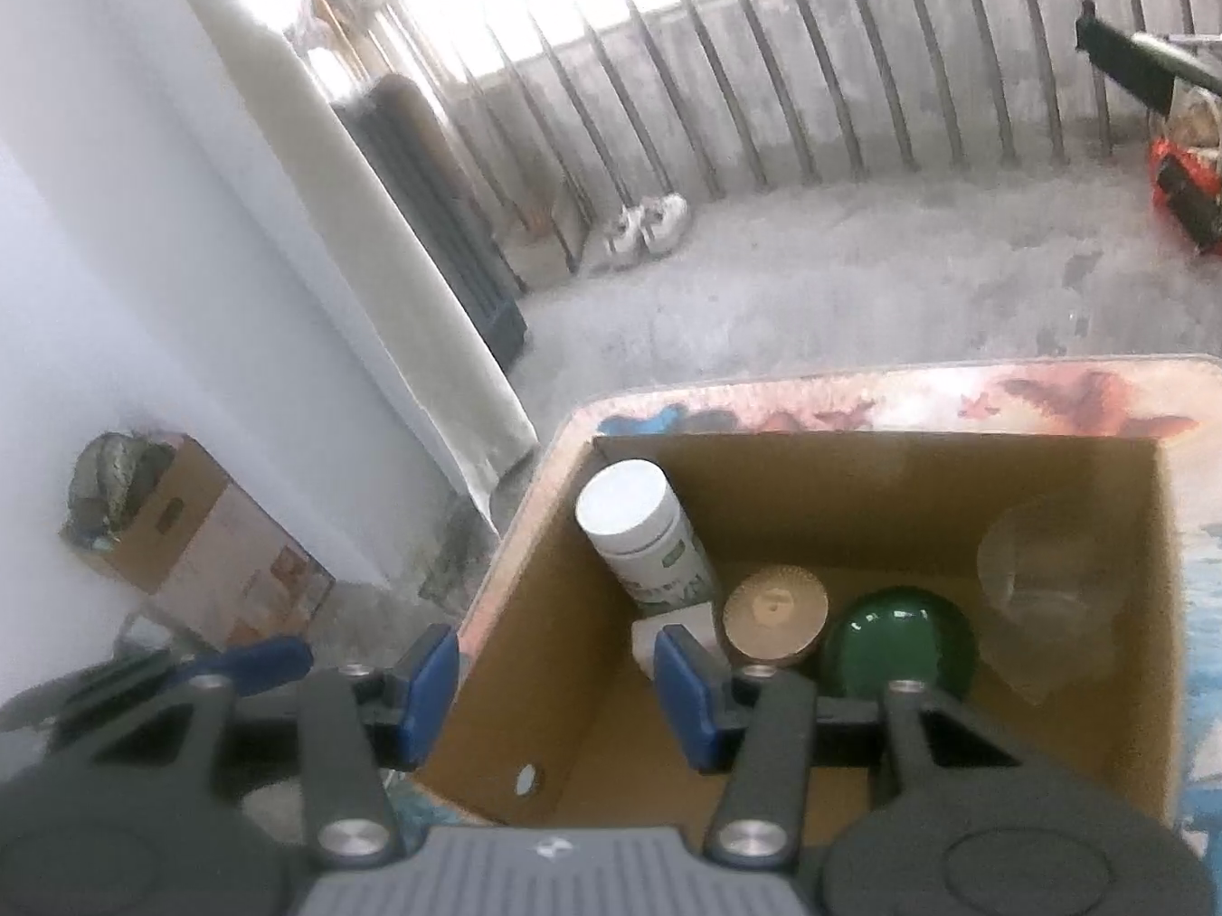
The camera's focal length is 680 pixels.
**Question:** Which image direction, left or right, takes a centred tool toward the cardboard box at pixel (218,567)? Format: JSON
**Answer:** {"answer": "left"}

**Question:** If I poke the cardboard box at pixel (218,567) on its left side, will it slide toward the centre of the photo? Format: JSON
**Answer:** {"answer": "yes"}

